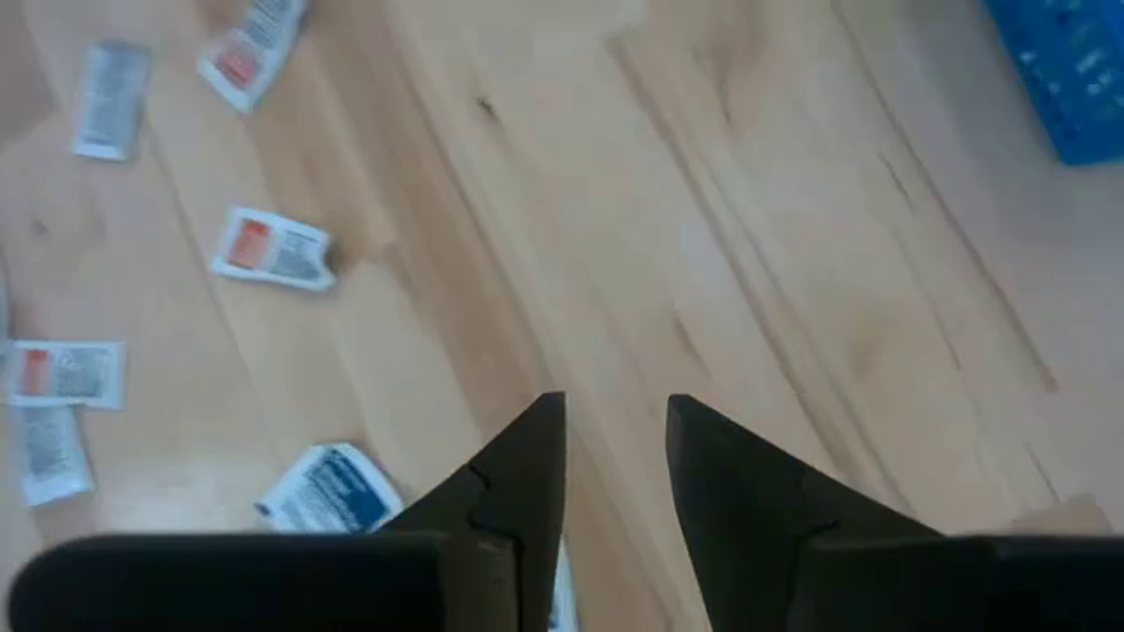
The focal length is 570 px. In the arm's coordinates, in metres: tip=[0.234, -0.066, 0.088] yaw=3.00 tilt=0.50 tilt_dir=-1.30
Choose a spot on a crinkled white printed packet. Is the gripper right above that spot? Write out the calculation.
Crinkled white printed packet: at (64, 374)
Where the gripper would land: (651, 394)
Offset right in the image ~ -0.271 m
Offset up in the image ~ 0.007 m
Image right, in the arm's axes = (cos(yaw), sin(yaw)) = (cos(3.00), sin(3.00)) = (-0.990, 0.141)
Image up, in the arm's axes = (-sin(yaw), cos(yaw)) = (-0.141, -0.990)
Move = offset right * image right + offset up * image up = -0.271 * (-0.990, 0.141) + 0.007 * (-0.141, -0.990) = (0.267, -0.045) m
Goal = tip + move = (0.234, -0.066) + (0.267, -0.045) = (0.501, -0.111) m
Length of the move = sqrt(0.267**2 + (-0.045)**2) = 0.271 m
Lined up (within 0.02 m)? 0.271 >= 0.02, so no
